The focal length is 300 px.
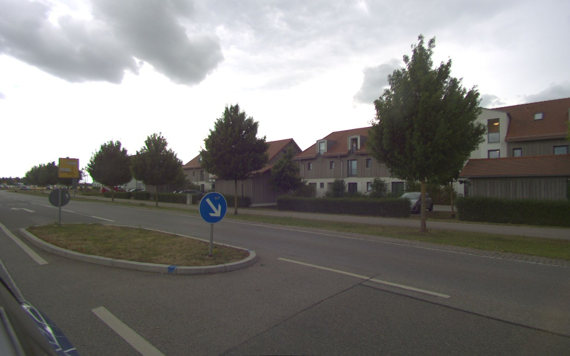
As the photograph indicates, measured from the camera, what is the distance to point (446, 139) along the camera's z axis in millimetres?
10118

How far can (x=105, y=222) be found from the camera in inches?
481

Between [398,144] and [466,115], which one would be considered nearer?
[466,115]

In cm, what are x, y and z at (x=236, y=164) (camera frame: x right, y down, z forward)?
(-269, -71, 1799)

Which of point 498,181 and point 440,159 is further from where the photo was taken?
point 498,181

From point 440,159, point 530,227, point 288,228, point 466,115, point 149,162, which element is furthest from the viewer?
point 149,162

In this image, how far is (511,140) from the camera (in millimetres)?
26290

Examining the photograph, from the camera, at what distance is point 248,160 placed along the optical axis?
18332 millimetres

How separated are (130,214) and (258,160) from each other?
25.9ft

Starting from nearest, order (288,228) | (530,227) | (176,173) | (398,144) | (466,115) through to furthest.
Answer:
(466,115), (398,144), (288,228), (530,227), (176,173)

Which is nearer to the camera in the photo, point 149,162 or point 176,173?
point 149,162

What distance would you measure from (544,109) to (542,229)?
23042mm

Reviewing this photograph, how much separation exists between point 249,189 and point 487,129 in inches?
830

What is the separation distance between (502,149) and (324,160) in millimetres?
19764

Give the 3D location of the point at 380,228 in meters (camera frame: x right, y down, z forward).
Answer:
(4.68, 2.35, 13.94)

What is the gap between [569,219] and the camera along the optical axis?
1296cm

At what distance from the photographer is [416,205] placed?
20.1m

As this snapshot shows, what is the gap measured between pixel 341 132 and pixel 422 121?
117 ft

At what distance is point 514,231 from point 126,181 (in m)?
37.1

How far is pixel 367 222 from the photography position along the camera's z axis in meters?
16.5

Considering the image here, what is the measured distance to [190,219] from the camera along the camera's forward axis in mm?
13925

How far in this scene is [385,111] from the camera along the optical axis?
10.3 m

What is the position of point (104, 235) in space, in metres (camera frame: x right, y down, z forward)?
(-5.07, 1.64, 8.54)
